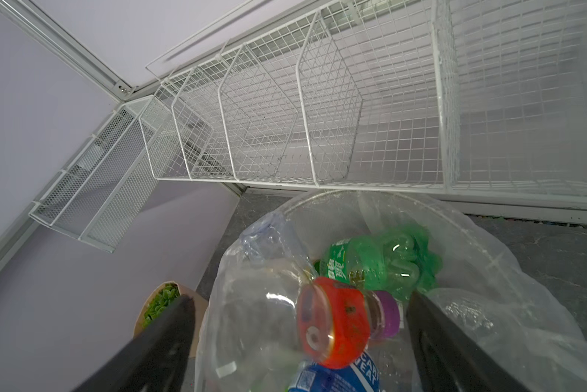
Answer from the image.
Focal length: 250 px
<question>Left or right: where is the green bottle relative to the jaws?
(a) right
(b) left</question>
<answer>(a)</answer>
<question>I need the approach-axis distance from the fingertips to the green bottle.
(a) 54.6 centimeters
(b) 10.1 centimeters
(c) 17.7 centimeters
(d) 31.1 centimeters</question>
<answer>(b)</answer>
